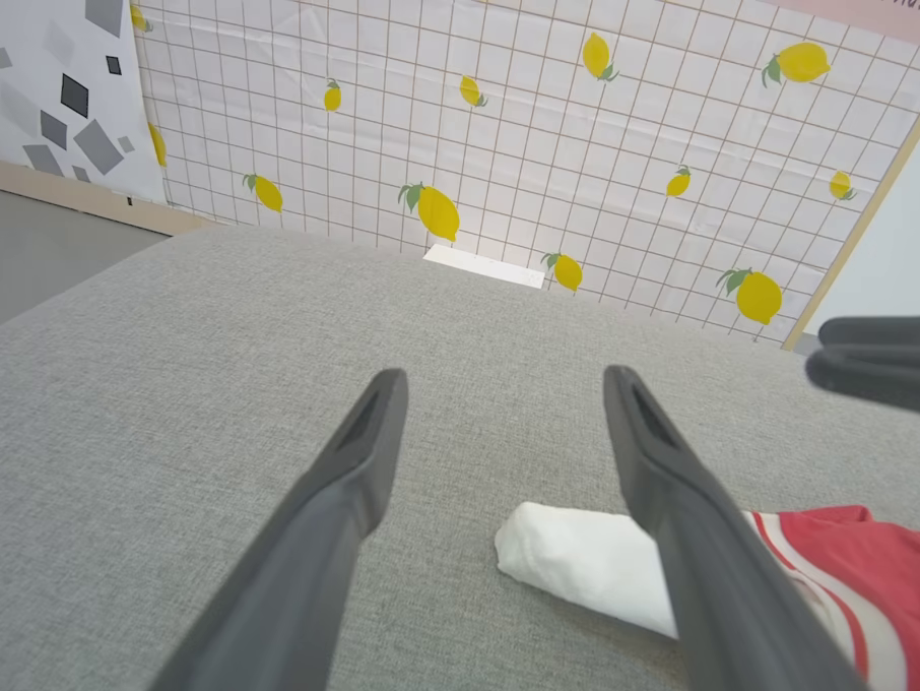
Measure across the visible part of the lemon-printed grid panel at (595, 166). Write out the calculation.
True size ≈ 125.6 cm
Edges: (169, 156), (883, 174)
Apparent size = sqrt((883 - 169)^2 + (174 - 156)^2) = 714 px
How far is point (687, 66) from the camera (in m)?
0.713
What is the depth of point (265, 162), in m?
0.932
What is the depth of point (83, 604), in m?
0.165
